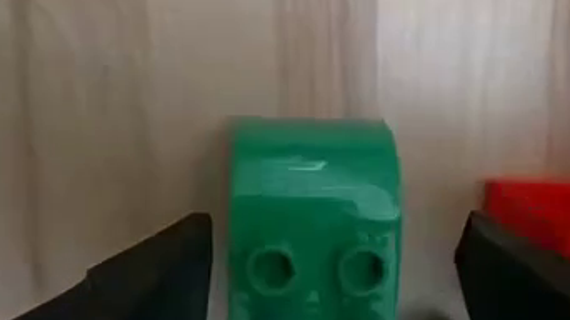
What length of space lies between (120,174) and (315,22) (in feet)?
0.17

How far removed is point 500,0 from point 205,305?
0.08 m

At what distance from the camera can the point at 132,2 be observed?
0.11m

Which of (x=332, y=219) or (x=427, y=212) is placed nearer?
(x=332, y=219)

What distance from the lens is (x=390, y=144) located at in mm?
96

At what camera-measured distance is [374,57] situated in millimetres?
111

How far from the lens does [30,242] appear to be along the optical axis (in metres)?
0.11

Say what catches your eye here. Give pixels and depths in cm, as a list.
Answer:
- green rounded brick (314, 260): 9.4 cm

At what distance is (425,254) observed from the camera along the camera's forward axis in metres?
0.12

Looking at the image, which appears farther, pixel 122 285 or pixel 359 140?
pixel 359 140

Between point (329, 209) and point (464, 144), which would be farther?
point (464, 144)

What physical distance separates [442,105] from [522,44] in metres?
0.02

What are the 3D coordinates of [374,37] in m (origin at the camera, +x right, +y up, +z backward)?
(0.018, 0.025, -0.110)

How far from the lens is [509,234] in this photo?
0.310ft

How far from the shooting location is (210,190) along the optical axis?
0.11 metres

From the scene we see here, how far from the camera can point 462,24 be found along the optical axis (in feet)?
0.36

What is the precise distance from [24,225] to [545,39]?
0.12 meters

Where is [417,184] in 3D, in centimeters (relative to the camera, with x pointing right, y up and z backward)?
(2.8, -0.5, -11.6)
